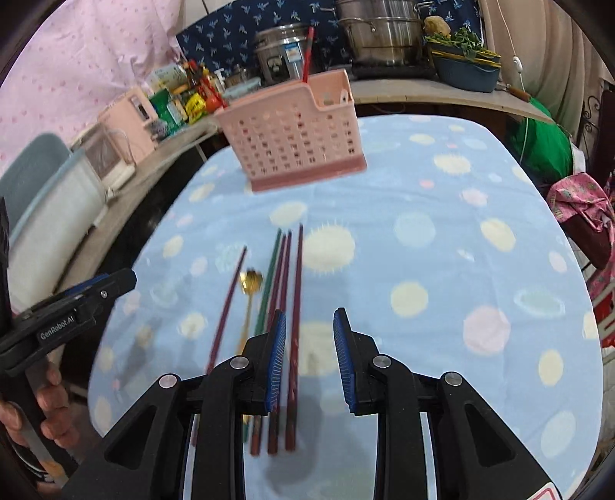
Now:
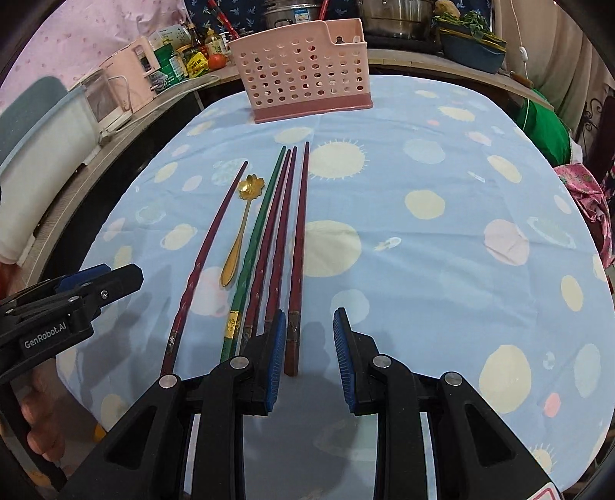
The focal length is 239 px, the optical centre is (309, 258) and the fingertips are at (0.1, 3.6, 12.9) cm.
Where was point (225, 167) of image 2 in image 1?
[227, 252]
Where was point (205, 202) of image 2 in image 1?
[212, 291]
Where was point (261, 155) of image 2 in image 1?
[258, 240]
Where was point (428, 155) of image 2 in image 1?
[418, 235]
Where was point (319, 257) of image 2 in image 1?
[313, 359]
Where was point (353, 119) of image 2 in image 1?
[346, 191]
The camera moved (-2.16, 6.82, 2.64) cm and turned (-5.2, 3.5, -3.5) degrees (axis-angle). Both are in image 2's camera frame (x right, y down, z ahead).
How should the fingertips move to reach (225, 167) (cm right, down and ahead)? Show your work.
Match in image 1: (227, 252)
Lens distortion: too large to triangulate
Depth by eye ~ 26.4 cm
Right of the camera ~ -10.2 cm
Down from the camera ~ -11.1 cm
Offset = (right, down, depth) - fingertips = (-10.2, -11.1, 26.4) - (0.1, 3.6, 12.9) = (-10.3, -14.7, 13.5) cm
Would closing now pinch that exact spot? no
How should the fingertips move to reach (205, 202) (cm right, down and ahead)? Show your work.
Match in image 1: (212, 291)
Lens distortion: too large to triangulate
Depth by eye ~ 23.4 cm
Right of the camera ~ -11.1 cm
Down from the camera ~ -6.0 cm
Offset = (right, down, depth) - fingertips = (-11.1, -6.0, 23.4) - (0.1, 3.6, 12.9) = (-11.2, -9.6, 10.5) cm
Would closing now pinch that exact spot? no
